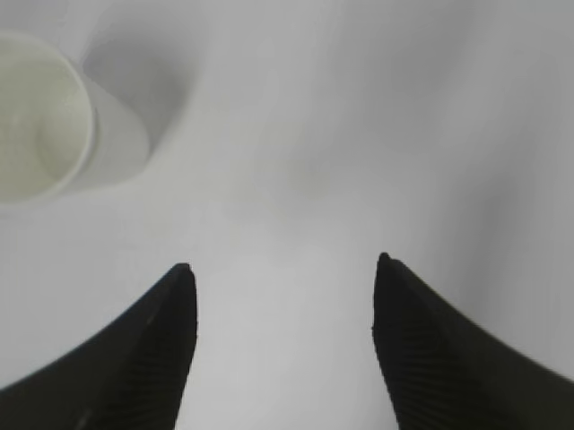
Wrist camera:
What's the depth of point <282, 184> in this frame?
26.7 centimetres.
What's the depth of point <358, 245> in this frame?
26.8 centimetres.
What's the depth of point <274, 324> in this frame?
26.9 centimetres.
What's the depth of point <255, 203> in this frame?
26.7 centimetres.
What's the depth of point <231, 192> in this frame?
26.7 centimetres.
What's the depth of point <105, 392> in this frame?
6.4 centimetres.
